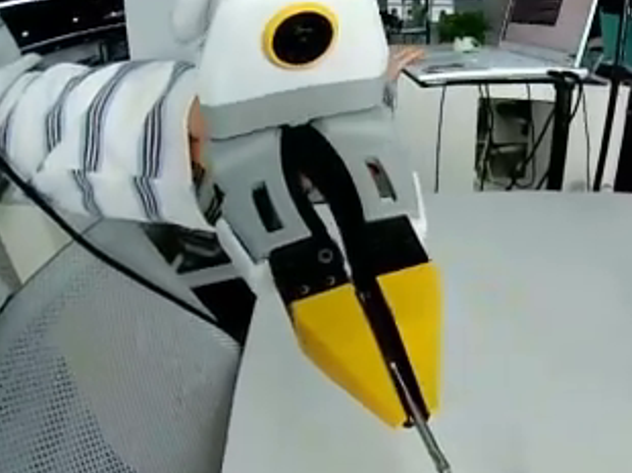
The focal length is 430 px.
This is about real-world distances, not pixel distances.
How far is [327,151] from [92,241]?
0.215 meters

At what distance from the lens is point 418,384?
0.394ft

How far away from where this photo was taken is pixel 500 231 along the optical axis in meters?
0.479

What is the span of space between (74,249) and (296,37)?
0.235m

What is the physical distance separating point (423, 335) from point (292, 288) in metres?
0.044

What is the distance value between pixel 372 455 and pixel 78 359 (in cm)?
20.9

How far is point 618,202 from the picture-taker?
0.525 m

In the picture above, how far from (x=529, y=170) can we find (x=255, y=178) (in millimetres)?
2458

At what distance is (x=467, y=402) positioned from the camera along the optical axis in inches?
10.72

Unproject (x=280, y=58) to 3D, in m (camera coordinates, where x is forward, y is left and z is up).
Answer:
(0.149, 0.016, 0.065)

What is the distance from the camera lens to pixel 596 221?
1.572ft

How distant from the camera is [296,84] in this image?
6.34 inches

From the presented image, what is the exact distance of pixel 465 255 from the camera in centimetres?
44.2

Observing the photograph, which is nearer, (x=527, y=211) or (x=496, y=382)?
(x=496, y=382)

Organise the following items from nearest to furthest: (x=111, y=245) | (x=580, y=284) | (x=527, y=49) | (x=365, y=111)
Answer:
(x=365, y=111), (x=111, y=245), (x=580, y=284), (x=527, y=49)

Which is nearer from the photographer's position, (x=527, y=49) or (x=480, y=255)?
(x=480, y=255)

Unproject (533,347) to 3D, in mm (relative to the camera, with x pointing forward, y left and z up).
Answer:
(307, -173, -86)

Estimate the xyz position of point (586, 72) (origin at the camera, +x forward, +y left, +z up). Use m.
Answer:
(0.531, -0.379, 0.274)

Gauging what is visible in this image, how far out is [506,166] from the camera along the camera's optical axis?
2.531 meters

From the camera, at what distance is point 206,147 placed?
17.6cm

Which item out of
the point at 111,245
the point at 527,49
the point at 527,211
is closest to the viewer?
the point at 111,245
